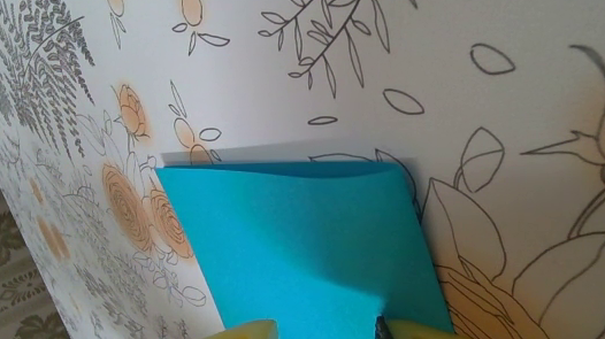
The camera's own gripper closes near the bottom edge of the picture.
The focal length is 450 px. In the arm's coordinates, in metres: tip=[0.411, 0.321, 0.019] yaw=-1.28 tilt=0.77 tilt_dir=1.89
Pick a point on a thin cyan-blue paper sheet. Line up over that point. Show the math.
Thin cyan-blue paper sheet: pixel (313, 247)
Spot straight below the gripper: (354, 319)
Error right in the image ≈ -0.012 m
Error up in the image ≈ 0.014 m
Image right, in the arm's axes = (cos(yaw), sin(yaw)) = (cos(-1.28), sin(-1.28)) = (0.287, -0.958)
Image up, in the arm's axes = (-sin(yaw), cos(yaw)) = (0.958, 0.287)
Move = error right × image right + error up × image up = -0.012 × (0.287, -0.958) + 0.014 × (0.958, 0.287) = (0.010, 0.016) m
Goal = tip + move = (0.411, 0.321) + (0.010, 0.016) = (0.421, 0.337) m
Length of the move = √(0.010² + 0.016²) = 0.019 m
Lined up before moving (within 0.02 m)? 0.019 < 0.02, so yes
